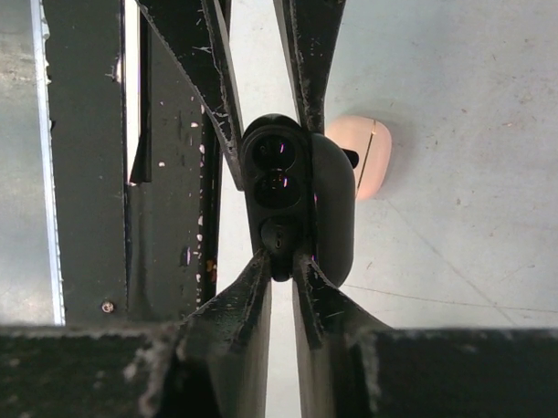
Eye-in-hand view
As for the spot at pixel (334, 214) and the spot at pixel (147, 51), the farther away is the spot at pixel (147, 51).
In the comparison between the spot at pixel (326, 162) and the spot at pixel (144, 298), the closer to the camera is the spot at pixel (326, 162).
Between the spot at pixel (29, 343) and the spot at pixel (510, 106), the one that lies farther from the camera is the spot at pixel (510, 106).
The spot at pixel (287, 315) is at a depth of 31cm.
From the spot at pixel (29, 343) to the spot at pixel (326, 162) it is 10cm.
